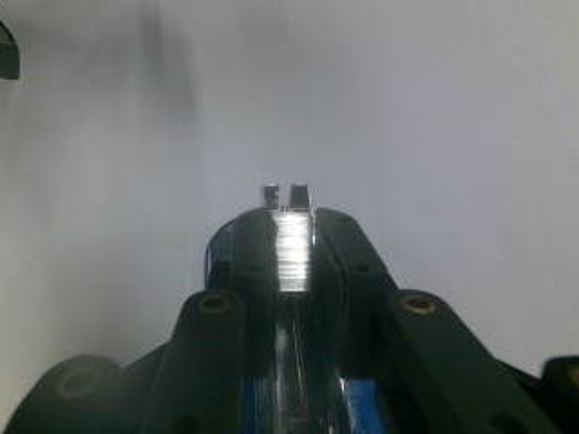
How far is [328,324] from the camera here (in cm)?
8.1

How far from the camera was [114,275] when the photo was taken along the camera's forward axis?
146 millimetres

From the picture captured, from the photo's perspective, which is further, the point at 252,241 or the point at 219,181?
the point at 219,181

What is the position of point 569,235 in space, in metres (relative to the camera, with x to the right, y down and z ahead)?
(0.110, 0.007, 0.164)

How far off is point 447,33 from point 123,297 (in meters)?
0.221

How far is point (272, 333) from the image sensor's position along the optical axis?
77 millimetres

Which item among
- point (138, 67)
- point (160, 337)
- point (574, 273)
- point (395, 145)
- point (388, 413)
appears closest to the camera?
point (388, 413)

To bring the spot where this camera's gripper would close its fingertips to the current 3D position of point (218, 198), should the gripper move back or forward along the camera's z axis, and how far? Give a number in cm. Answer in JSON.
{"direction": "forward", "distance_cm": 5.4}

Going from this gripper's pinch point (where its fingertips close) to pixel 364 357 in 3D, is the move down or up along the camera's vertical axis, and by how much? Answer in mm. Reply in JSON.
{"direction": "down", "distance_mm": 21}

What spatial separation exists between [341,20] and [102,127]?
150mm

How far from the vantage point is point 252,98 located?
0.652 feet

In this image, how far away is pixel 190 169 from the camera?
0.571 ft

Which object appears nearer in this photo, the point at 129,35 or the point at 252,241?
the point at 252,241

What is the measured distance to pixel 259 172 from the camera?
0.572ft

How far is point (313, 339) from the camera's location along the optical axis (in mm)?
85

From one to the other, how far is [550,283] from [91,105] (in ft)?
0.714

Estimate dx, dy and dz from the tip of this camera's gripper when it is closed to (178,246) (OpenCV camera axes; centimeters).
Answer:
(-4.4, 0.6, 4.1)

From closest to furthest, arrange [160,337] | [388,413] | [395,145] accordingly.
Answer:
[388,413]
[160,337]
[395,145]

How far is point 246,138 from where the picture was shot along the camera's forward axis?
0.606 ft

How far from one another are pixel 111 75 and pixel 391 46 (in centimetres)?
15.5

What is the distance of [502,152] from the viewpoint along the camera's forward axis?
18.5 centimetres

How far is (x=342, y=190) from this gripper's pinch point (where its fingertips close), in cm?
6.5

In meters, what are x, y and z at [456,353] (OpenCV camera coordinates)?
(0.024, 0.020, 0.059)

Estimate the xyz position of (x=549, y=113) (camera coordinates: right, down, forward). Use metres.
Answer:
(0.124, -0.050, 0.199)

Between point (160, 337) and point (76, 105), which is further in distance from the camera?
point (76, 105)

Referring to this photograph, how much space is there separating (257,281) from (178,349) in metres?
0.022
